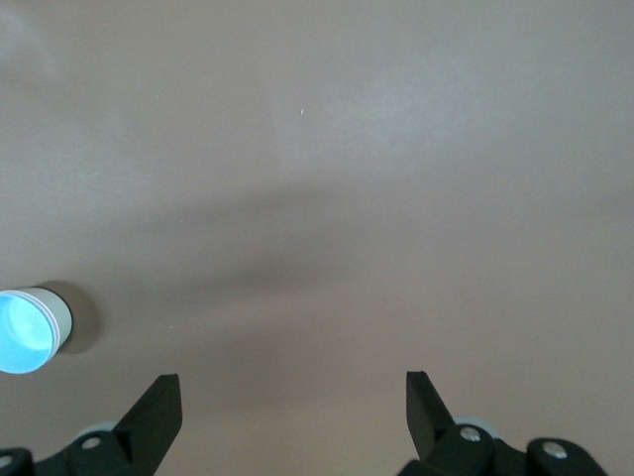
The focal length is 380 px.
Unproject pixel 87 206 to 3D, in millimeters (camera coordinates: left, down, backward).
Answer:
(336, -47, -551)

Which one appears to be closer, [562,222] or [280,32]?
[280,32]

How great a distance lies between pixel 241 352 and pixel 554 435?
501 millimetres

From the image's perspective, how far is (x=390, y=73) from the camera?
48.7 cm

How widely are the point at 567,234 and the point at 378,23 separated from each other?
0.375 meters

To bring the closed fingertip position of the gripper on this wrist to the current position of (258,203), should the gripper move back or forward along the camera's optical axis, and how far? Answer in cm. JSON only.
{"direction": "forward", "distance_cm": 37.1}

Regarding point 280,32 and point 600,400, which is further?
point 600,400

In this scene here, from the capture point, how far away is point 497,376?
572 mm

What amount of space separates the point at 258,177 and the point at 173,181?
12.0cm

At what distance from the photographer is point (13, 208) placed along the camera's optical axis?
1.825ft

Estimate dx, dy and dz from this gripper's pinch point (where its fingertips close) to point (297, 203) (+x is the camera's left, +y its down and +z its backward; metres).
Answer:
(0.019, -0.109, -0.368)

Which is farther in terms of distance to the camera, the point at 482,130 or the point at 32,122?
the point at 32,122

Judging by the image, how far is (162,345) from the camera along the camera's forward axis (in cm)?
59.3

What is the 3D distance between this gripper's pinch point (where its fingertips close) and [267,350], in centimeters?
44.0

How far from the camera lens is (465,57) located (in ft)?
1.566

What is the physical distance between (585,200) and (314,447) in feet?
1.788

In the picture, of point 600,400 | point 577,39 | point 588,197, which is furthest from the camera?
point 600,400

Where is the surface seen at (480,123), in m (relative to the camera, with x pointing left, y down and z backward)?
(-0.209, -0.150, -0.494)

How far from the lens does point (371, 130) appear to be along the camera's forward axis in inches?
19.86

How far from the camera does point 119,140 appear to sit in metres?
0.527

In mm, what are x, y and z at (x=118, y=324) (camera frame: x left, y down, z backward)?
(312, 132, -590)

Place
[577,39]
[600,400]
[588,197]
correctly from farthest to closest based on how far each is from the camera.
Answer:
1. [600,400]
2. [588,197]
3. [577,39]

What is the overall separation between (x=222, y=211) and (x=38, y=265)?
11.90 inches

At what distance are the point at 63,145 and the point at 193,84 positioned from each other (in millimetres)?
207

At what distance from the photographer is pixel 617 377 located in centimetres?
56.2

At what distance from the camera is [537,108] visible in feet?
1.595

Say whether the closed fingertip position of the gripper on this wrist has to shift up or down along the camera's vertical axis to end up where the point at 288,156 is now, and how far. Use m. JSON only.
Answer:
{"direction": "up", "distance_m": 0.172}
